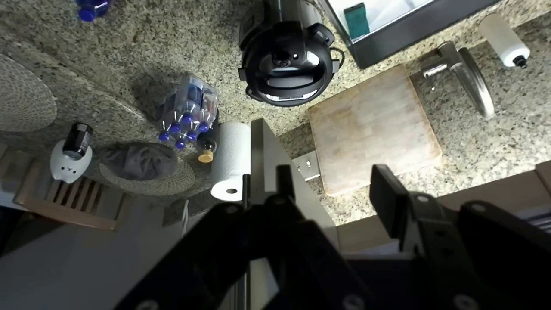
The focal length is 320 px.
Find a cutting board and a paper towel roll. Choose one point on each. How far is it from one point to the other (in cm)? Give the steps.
Cutting board: at (372, 129), depth ≈ 106.0 cm
Paper towel roll: at (232, 155), depth ≈ 116.0 cm
Offset across the image ≈ 49.0 cm
Depth offset = 116.0 - 106.0 = 10.0 cm
Distance = √(offset across the image² + depth offset²) = √(49.0² + 10.0²) = 50.0 cm
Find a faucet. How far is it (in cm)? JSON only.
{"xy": [456, 60], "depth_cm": 90.9}
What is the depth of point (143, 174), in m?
1.189
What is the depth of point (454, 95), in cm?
99.7
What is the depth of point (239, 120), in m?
1.257
